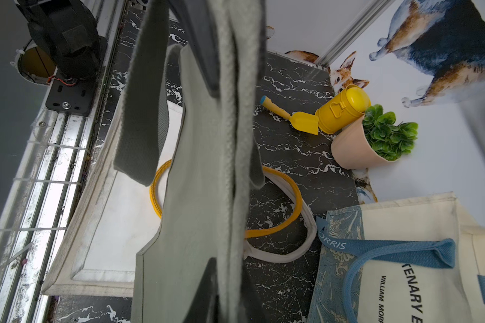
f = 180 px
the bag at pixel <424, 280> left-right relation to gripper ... Right
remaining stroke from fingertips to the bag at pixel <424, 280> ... 11.3cm
